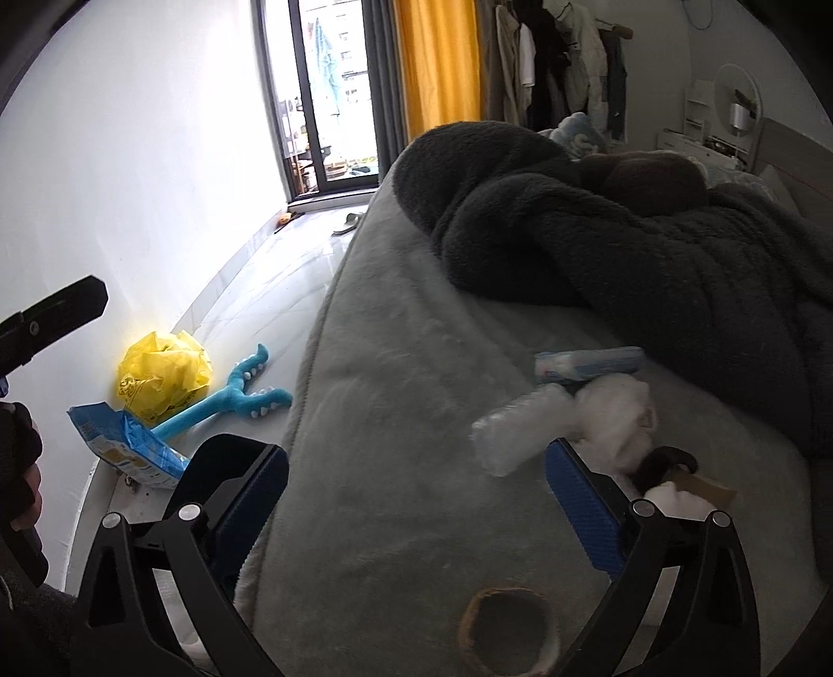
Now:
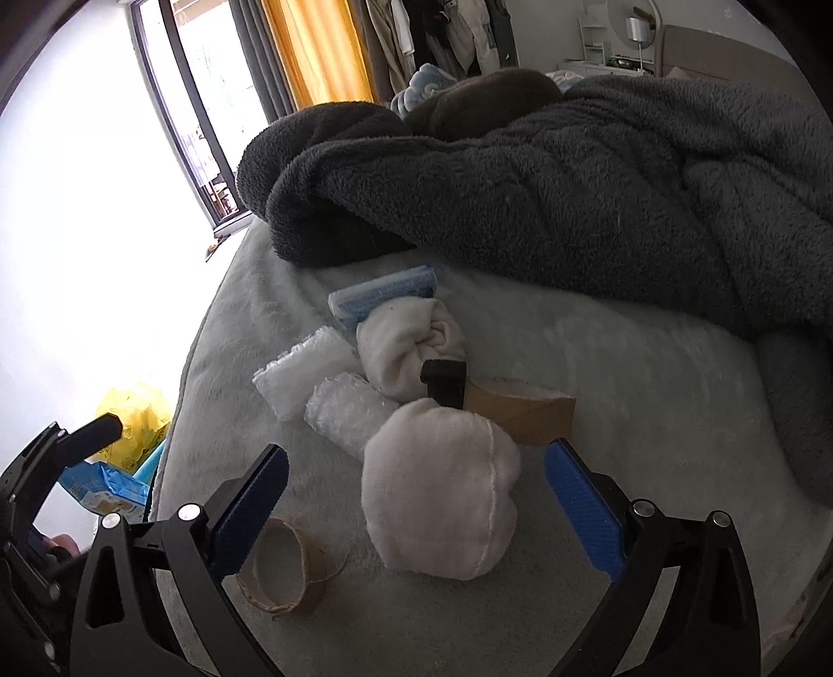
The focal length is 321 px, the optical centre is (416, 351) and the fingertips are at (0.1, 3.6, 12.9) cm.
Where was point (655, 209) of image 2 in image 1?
[782, 340]
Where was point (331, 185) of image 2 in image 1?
[548, 225]
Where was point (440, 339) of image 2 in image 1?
[646, 421]
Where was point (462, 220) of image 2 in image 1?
[658, 308]
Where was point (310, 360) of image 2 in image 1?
[547, 419]
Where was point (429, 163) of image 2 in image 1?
[640, 242]
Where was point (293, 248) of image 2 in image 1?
[473, 270]
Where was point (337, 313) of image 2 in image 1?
[565, 373]
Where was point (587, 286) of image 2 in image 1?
[724, 392]
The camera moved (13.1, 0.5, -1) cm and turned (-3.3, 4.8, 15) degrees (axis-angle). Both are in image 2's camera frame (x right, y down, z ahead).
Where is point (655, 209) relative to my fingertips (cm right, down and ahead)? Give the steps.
In image 1: (782, 340)
Lens distortion: too large to triangulate
Estimated depth ≈ 17.7 cm
Right of the camera ≈ 18.5 cm
Down from the camera ≈ -11.0 cm
From the fingertips = (right, down, depth) - fingertips = (18.5, -11.0, 17.7) - (0.1, 3.6, 12.9) = (18.4, -14.6, 4.8) cm
Would closing now pinch that exact spot? no
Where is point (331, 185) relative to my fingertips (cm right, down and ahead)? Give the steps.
In image 1: (548, 225)
Lens distortion: too large to triangulate
Estimated depth ≈ 24.3 cm
Right of the camera ≈ -7.3 cm
Down from the camera ≈ -14.4 cm
From the fingertips = (right, down, depth) - fingertips = (-7.3, -14.4, 24.3) - (0.1, 3.6, 12.9) = (-7.4, -18.0, 11.4) cm
Would closing now pinch that exact spot? no
